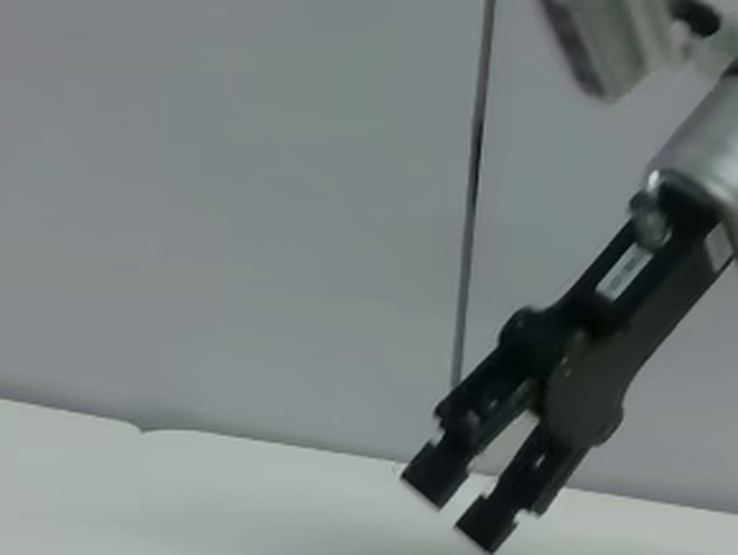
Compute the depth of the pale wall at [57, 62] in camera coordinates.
Looks like 92.8 centimetres.
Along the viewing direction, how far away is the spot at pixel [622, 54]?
Looks like 61.5 centimetres.
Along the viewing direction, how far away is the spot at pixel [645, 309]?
Around 58.4 centimetres.
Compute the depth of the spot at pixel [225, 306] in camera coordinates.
Depth: 92.0 centimetres.
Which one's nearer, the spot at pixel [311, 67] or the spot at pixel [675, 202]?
The spot at pixel [675, 202] is closest.
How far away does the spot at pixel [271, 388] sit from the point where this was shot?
It's 91.9 centimetres away.
